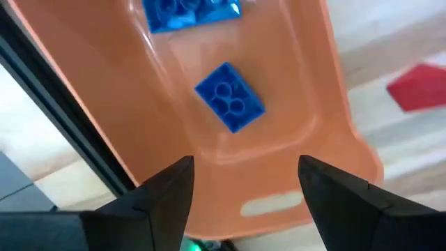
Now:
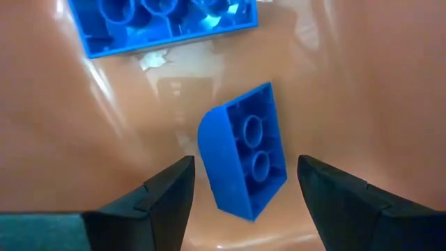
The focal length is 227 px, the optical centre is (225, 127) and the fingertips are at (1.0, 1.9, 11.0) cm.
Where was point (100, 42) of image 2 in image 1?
[156, 24]
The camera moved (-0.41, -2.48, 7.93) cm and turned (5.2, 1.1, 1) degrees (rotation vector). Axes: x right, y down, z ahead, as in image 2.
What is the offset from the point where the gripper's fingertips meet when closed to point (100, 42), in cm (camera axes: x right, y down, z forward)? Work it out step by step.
Same point in image 1: (156, 24)
Lens distortion: small
With the camera's turn undone = (156, 24) rotated by (-5.2, -1.1, -1) degrees = (152, 49)
Disparity in x = 152 - 100 = 52 px
Pixels from centre = 152 - 225 = -73 px
Depth = (focal length * move right - pixels from centre * move ahead) / disparity = (227 * (-0.41) - (-73) * 7.93) / 52 = (-93.07 - (-578.89)) / 52 = 485.82 / 52 = 9.3 cm
Right of the camera = (x - centre x) * depth / focal length = (100 - 225) * 9.3 / 227 = -5.1 cm
Down from the camera = (y - centre y) * depth / focal length = (42 - 127) * 9.3 / 227 = -3.5 cm
Offset = (right, down, depth) - fingertips = (-5.1, -3.5, 9.3) - (1.0, 1.9, 11.0) = (-6.1, -5.4, -1.7) cm
Between the fingers? no
